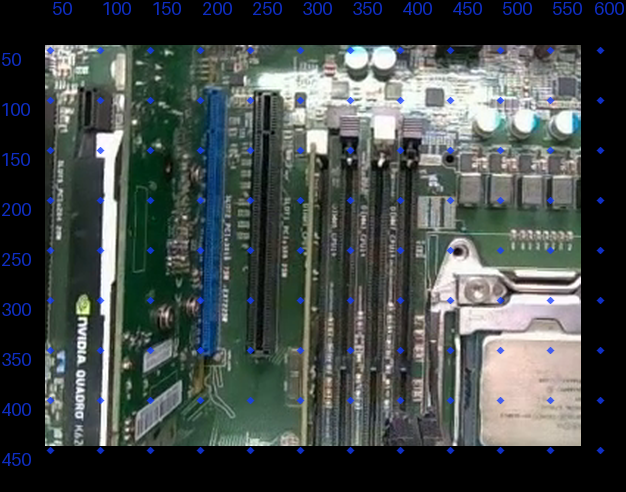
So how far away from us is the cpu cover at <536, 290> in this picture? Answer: 7.5 inches
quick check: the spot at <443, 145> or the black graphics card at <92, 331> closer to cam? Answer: the black graphics card at <92, 331>
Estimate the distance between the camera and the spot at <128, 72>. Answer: 5.3 inches
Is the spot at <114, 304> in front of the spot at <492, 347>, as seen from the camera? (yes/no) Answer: yes
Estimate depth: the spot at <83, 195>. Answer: 5.5 inches
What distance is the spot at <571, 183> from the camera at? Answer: 7.5 inches
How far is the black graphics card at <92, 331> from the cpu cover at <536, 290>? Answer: 5.4 inches
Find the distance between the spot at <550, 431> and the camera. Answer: 7.4 inches
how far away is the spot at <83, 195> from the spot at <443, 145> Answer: 4.6 inches
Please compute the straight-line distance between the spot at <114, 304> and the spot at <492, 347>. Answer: 4.7 inches
